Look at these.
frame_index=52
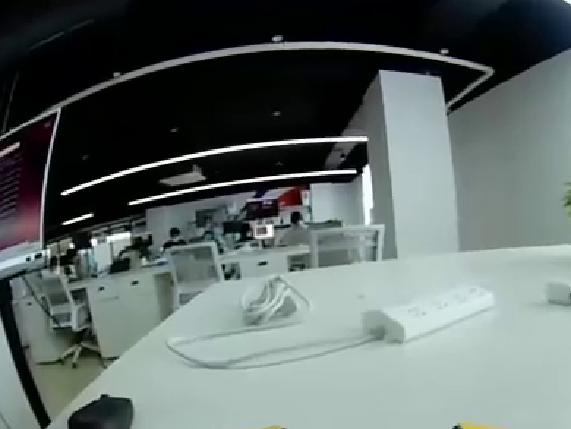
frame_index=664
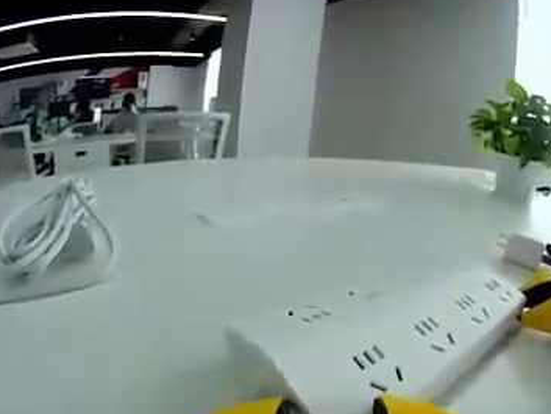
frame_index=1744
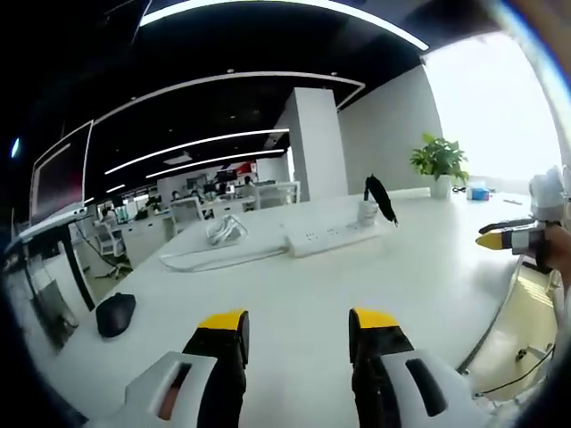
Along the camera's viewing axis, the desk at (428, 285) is 0.2 m out.
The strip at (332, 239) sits 0.4 m from the camera.
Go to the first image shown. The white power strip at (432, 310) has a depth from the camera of 0.3 m.
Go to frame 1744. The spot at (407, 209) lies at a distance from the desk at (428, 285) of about 0.5 m.
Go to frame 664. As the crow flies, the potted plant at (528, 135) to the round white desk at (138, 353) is 1.0 m.
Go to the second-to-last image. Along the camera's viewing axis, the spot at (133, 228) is 0.4 m out.
